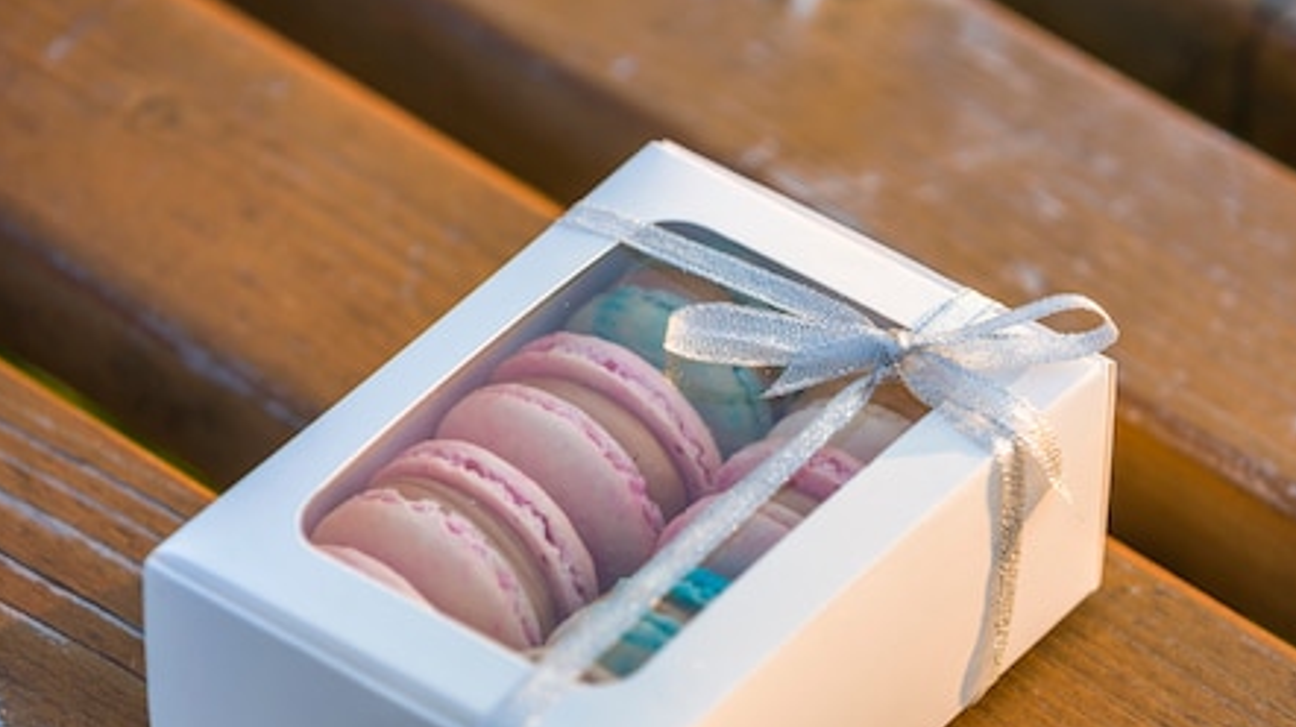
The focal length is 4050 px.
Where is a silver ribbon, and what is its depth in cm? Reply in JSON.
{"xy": [804, 359], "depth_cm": 71.9}
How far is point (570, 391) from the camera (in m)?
0.716
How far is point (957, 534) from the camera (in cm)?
70.0
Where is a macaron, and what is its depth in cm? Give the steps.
Position in the image: (467, 540)
Opposite edges: (356, 493), (596, 593)
Span in pixels = √((596 − 356)² + (593 − 493)²) = 260 px
Actual span ≈ 4.4 cm
Depth = focal length × actual span / span in pixels = 4050 × 4.4 / 260 = 68.5 cm
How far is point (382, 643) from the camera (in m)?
0.662
